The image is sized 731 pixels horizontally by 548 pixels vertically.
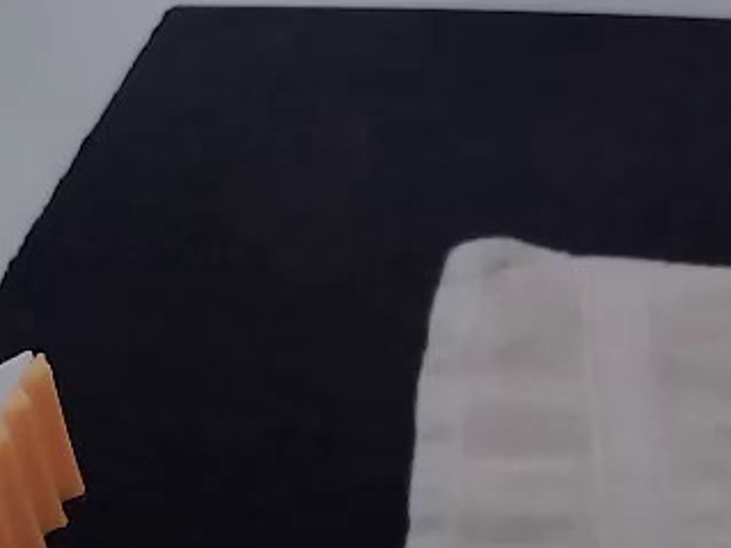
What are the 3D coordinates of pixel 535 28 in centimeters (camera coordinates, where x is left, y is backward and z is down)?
(-11.3, -83.6, -16.5)

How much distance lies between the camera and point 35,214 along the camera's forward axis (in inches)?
24.16

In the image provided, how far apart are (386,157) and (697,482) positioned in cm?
29.4

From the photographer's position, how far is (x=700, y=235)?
58.0 centimetres

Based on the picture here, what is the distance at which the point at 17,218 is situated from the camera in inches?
24.01

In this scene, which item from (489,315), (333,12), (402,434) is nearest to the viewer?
(402,434)

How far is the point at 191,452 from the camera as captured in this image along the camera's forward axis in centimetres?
44.8

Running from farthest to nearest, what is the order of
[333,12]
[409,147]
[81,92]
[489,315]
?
[333,12]
[81,92]
[409,147]
[489,315]

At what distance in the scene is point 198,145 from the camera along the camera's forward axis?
681mm

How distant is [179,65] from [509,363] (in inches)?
15.09

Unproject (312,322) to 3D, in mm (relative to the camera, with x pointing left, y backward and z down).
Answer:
(22, -525, 20)

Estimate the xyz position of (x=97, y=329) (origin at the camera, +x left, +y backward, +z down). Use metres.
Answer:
(0.115, -0.522, 0.024)

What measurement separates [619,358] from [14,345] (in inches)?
9.85

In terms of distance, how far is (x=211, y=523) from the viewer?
415mm

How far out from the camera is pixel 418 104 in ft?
2.370

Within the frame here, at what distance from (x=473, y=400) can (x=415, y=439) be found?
31mm

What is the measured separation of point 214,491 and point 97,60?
45.1 cm

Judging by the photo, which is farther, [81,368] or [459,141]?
[459,141]

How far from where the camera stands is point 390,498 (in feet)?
1.395

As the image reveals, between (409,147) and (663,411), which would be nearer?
(663,411)

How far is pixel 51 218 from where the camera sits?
0.607 m

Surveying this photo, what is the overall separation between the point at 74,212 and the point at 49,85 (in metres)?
0.186

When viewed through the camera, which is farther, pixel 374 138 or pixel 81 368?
pixel 374 138
